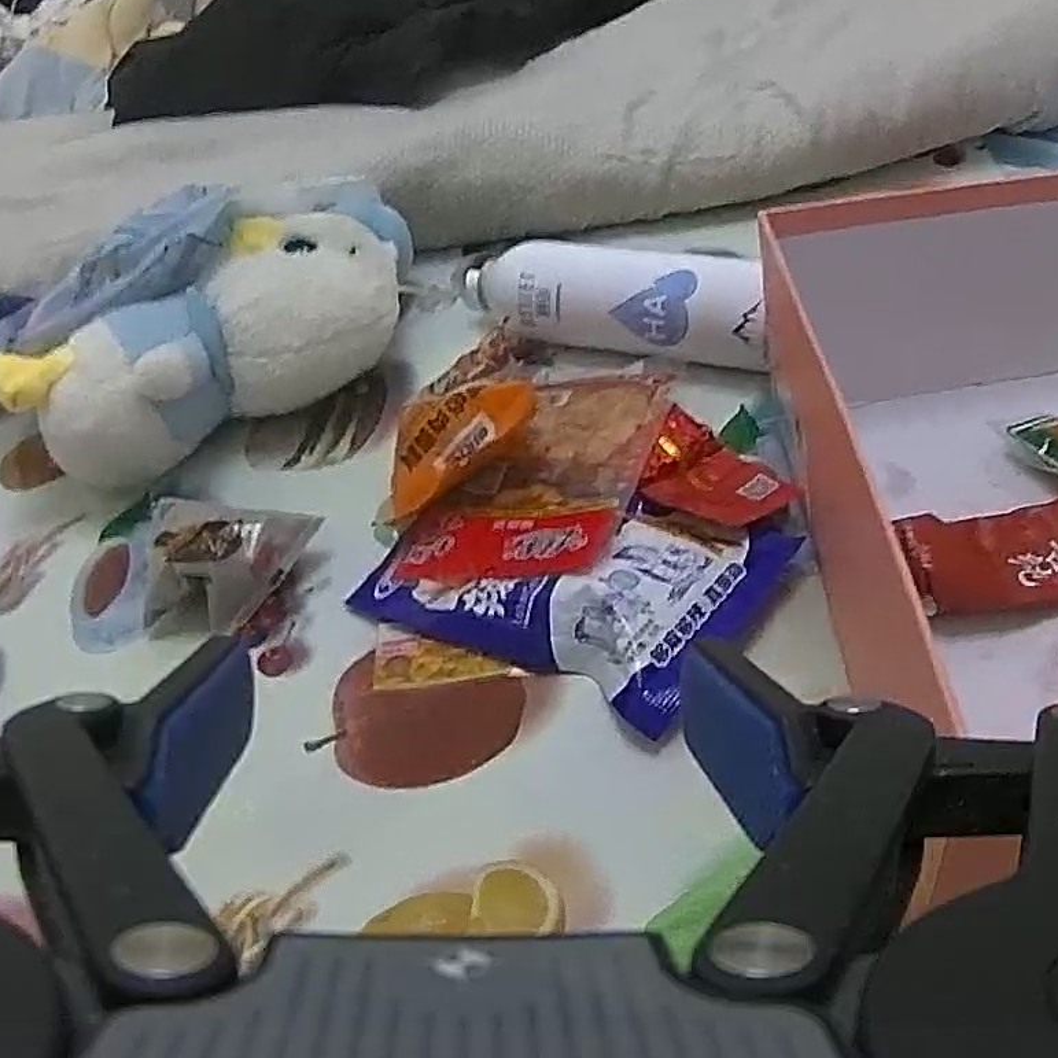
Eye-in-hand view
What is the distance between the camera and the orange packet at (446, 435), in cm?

49.0 centimetres.

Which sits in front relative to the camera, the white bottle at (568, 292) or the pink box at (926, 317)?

The pink box.

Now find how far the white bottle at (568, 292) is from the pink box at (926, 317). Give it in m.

0.199 metres.

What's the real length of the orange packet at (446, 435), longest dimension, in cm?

7.8 centimetres.

